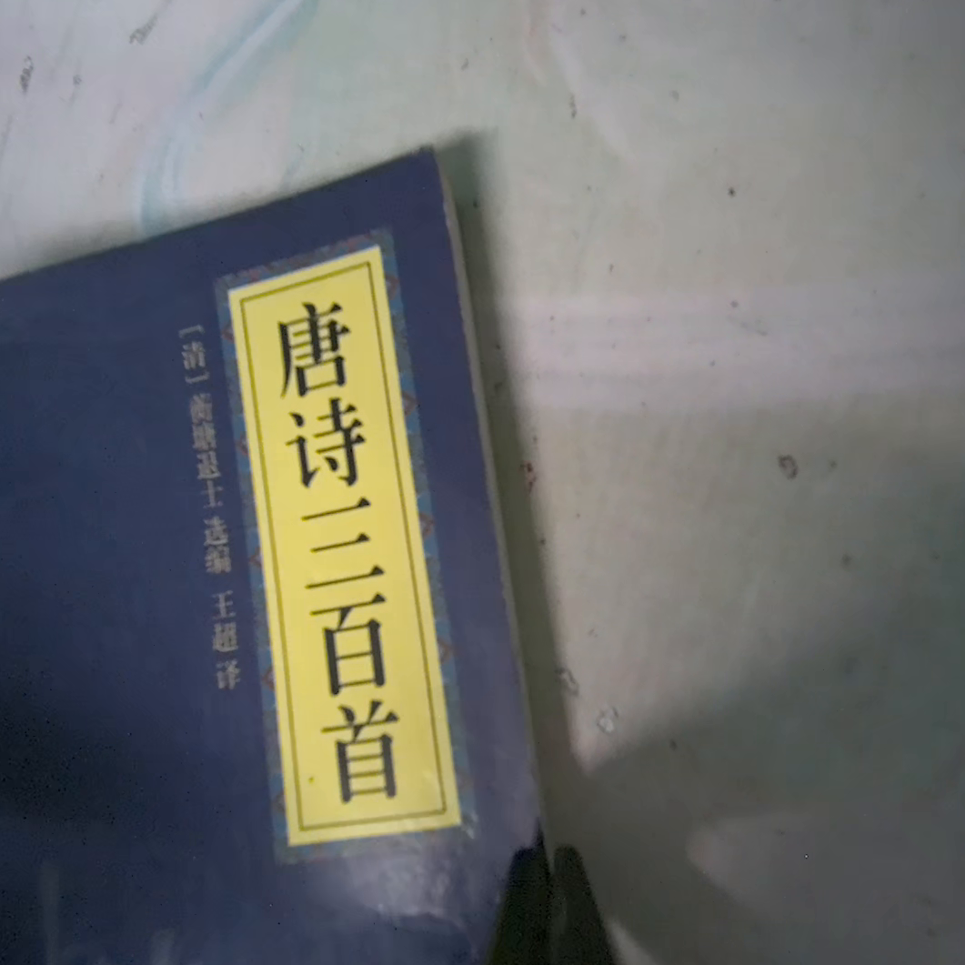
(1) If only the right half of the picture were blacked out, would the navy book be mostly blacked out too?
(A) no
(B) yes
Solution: (A)
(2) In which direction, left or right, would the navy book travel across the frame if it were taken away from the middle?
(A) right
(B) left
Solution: (B)
